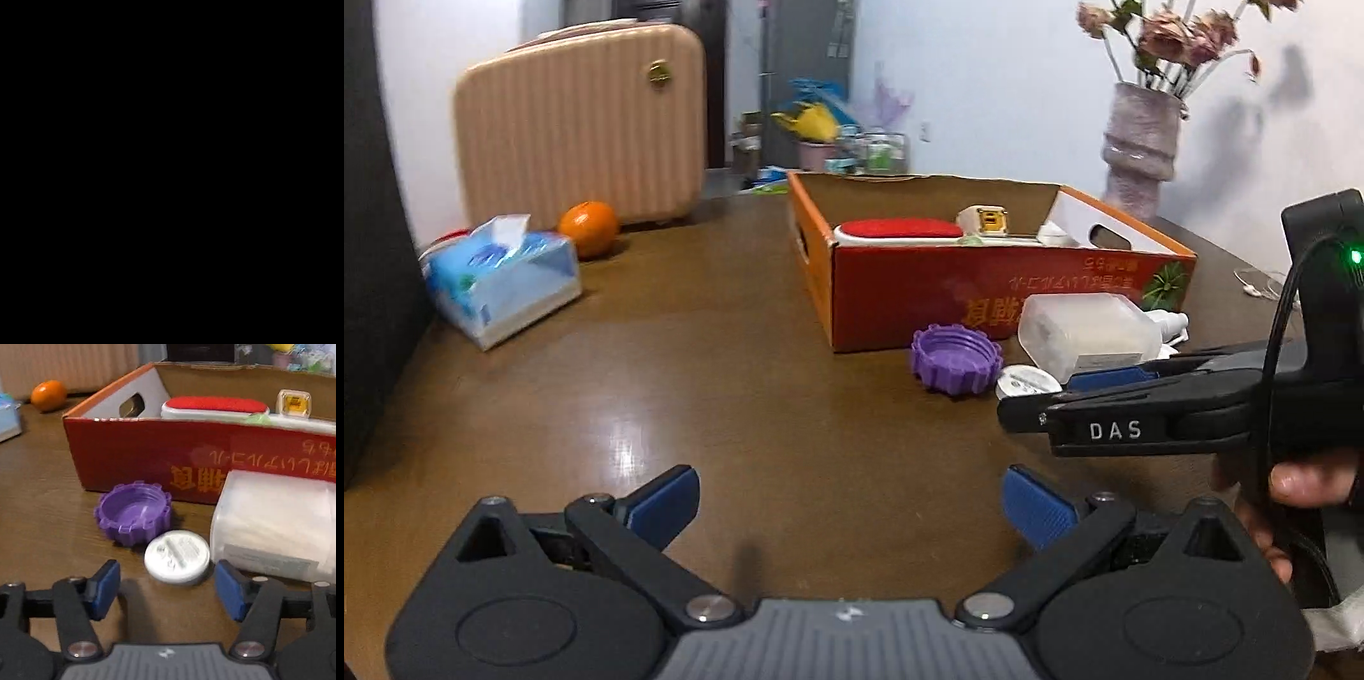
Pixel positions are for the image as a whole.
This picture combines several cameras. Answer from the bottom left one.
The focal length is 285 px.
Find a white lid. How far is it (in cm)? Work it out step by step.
Position in the image: (176, 561)
Endpoints: (144, 557), (210, 557)
Span in the image = 210 - 144 = 66 px
Real span ≈ 4.0 cm
Distance from the camera = focal length × real span / span in the image = 285 × 4.0 / 66 = 17.3 cm
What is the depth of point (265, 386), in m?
0.344
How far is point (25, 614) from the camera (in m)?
0.076
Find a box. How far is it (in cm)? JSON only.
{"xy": [244, 464], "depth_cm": 18.4}
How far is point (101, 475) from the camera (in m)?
0.230
